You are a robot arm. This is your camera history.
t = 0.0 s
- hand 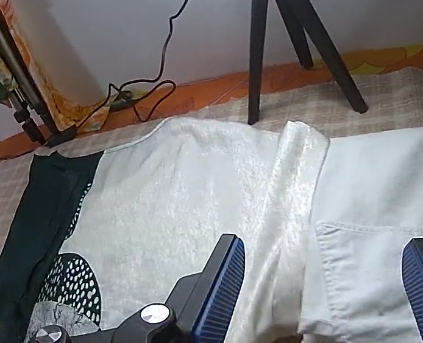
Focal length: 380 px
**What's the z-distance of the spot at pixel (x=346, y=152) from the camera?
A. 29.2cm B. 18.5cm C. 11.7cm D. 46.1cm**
A

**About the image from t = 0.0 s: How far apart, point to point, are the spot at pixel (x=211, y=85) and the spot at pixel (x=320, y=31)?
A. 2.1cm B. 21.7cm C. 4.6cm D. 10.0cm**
B

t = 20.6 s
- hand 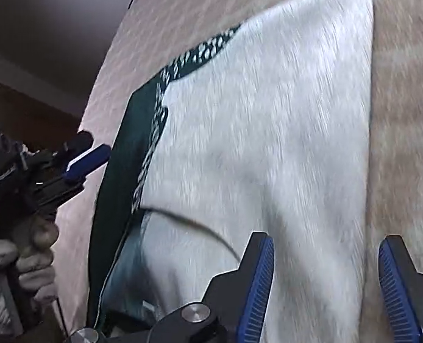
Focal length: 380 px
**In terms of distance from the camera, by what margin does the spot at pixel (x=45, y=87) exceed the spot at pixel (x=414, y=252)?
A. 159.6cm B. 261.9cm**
A

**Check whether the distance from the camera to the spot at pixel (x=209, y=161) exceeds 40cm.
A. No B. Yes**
A

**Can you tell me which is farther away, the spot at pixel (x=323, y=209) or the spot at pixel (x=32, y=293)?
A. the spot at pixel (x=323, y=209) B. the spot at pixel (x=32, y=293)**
B

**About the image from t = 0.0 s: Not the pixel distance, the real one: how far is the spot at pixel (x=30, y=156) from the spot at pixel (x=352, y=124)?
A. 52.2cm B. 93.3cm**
A

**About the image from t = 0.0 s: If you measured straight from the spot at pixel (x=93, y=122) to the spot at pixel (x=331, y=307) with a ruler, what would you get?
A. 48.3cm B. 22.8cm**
A

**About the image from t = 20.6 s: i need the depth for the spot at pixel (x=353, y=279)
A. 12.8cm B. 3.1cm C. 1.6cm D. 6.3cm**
A

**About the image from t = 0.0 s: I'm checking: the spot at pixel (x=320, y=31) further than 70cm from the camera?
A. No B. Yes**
A

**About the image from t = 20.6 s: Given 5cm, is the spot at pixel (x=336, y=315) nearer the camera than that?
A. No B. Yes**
A

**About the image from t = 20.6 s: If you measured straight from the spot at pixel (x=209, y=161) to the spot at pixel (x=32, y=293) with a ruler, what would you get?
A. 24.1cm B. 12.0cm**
A

